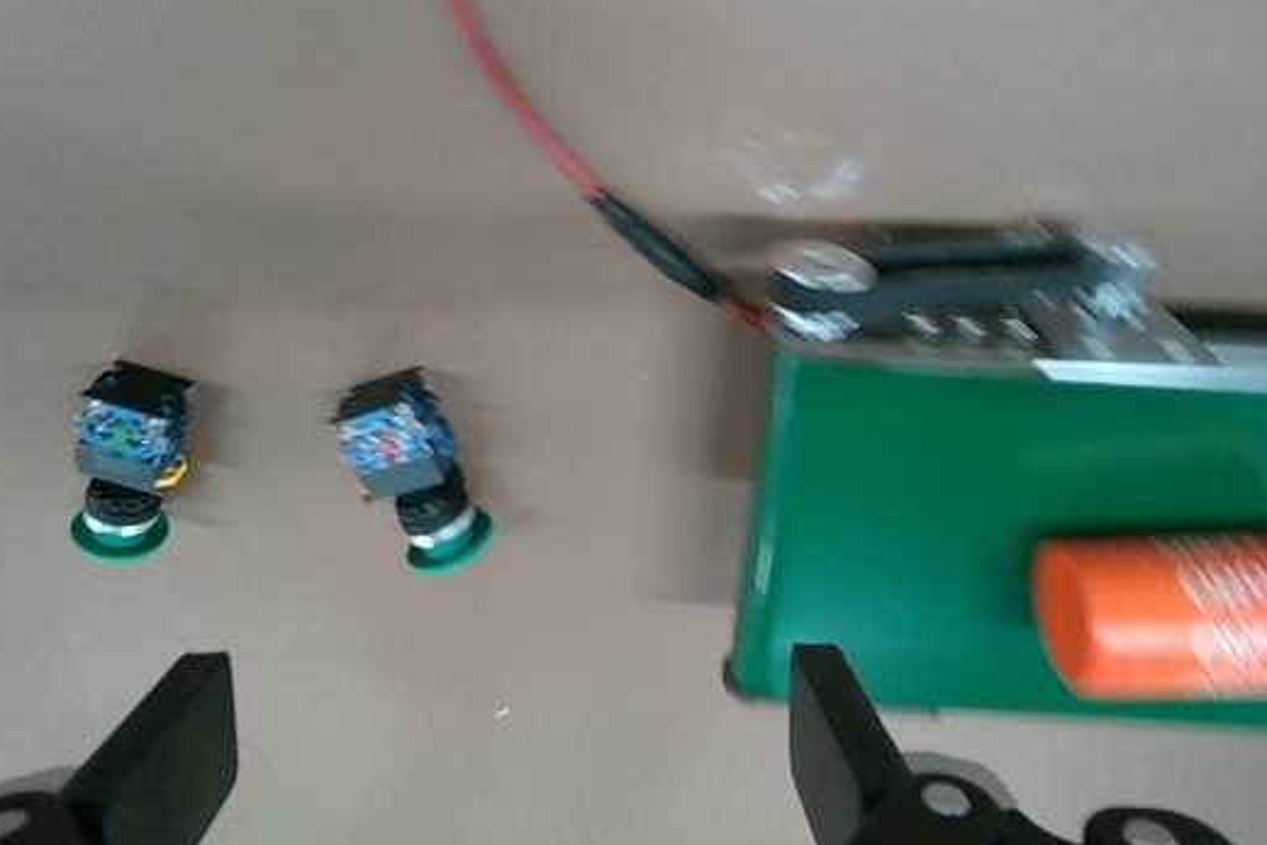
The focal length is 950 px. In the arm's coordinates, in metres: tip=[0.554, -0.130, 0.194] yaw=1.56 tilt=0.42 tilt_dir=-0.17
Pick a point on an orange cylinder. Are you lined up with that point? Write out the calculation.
Orange cylinder: at (1217, 617)
Where the gripper would land: (586, 214)
Gap right in the picture: about 0.201 m
Gap up in the picture: about -0.093 m
Picture right, in the arm's axes = (cos(yaw), sin(yaw)) = (cos(1.56), sin(1.56)) = (0.011, 1.000)
Picture up, in the arm's axes = (-sin(yaw), cos(yaw)) = (-1.000, 0.011)
Move = gap right * picture right + gap up * picture up = 0.201 * (0.011, 1.000) + (-0.093) * (-1.000, 0.011) = (0.095, 0.200) m
New position = tip + move = (0.554, -0.130) + (0.095, 0.200) = (0.649, 0.070) m
Length of the move = sqrt(0.095^2 + 0.200^2) = 0.221 m
Lined up (within 0.02 m)? 0.221 >= 0.02, so no
